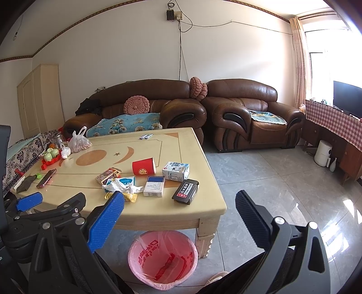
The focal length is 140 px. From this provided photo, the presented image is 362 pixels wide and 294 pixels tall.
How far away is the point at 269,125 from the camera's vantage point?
4.573 ft

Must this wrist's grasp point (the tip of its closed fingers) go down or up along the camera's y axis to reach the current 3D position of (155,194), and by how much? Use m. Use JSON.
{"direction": "down", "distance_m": 0.094}

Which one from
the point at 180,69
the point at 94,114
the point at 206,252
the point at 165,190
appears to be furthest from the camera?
the point at 180,69

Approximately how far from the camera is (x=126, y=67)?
73.86 inches

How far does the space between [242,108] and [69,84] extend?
307.4 cm

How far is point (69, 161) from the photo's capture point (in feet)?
2.187

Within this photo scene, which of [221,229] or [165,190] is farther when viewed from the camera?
[221,229]

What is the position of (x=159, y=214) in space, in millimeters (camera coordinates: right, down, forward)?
(-58, 177, 367)

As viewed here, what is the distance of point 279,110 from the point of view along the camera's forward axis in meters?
1.606

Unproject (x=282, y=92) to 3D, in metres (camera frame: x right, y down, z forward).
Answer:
(2.086, -1.204, 2.016)

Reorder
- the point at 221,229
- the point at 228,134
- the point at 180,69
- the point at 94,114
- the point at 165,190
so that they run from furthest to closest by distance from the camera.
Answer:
1. the point at 180,69
2. the point at 94,114
3. the point at 228,134
4. the point at 221,229
5. the point at 165,190

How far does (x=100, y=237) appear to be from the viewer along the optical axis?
72 mm

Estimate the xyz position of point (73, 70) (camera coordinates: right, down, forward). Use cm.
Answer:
(-207.2, -161.1, 175.3)

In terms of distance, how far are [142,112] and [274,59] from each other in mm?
2639

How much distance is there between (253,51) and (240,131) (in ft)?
5.602

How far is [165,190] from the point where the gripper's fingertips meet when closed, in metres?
0.342

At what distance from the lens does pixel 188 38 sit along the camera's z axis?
1692mm

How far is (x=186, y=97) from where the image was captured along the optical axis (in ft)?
6.259

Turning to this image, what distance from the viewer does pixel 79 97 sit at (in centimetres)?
202.0

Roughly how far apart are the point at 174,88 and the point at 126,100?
2.364ft

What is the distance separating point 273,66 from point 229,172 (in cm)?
232.2

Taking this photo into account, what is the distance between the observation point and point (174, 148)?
749 mm

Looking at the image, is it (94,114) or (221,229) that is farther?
(94,114)

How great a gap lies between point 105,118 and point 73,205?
6.790 ft

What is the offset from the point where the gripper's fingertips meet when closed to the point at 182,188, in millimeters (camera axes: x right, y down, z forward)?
(9, 74, 294)

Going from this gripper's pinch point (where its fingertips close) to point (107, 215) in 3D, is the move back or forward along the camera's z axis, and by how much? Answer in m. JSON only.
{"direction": "back", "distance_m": 0.041}
